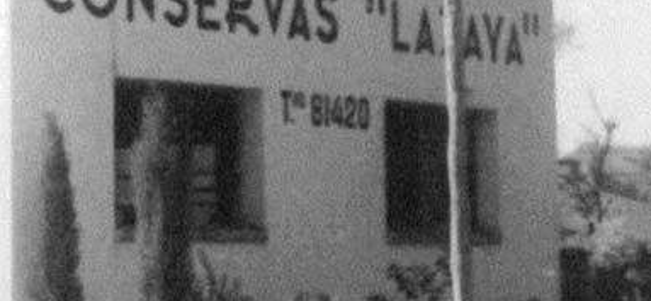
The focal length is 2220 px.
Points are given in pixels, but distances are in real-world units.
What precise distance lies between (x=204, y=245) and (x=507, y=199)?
16.0ft

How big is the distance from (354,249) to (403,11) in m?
2.37

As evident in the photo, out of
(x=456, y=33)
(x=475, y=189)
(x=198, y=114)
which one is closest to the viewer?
(x=456, y=33)

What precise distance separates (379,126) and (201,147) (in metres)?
2.21

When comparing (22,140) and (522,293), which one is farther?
(522,293)

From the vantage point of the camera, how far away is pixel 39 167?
54.9 feet

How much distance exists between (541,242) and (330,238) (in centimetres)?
366

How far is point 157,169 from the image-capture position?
17.3 m

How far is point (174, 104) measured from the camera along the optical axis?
1846 cm

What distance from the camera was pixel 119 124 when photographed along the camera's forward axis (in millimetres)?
18002

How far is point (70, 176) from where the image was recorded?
16939 millimetres

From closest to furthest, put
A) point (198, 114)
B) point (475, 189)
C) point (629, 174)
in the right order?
point (198, 114) < point (475, 189) < point (629, 174)

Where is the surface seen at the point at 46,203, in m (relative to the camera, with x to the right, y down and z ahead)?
(-2.08, 0.39, 16.70)

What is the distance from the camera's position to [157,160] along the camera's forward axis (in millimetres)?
17331

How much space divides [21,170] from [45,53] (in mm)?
935

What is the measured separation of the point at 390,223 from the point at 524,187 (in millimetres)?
2081

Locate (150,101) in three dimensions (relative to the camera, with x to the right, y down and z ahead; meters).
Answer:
(-1.41, -0.40, 17.93)

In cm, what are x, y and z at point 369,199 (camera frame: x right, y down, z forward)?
(40, 45, 2036)

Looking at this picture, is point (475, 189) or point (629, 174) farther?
point (629, 174)

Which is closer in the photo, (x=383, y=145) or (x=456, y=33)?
(x=456, y=33)

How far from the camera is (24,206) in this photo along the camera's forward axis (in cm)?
1658

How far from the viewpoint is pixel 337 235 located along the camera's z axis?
19921mm

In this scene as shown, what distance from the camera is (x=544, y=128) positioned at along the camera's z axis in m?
23.0
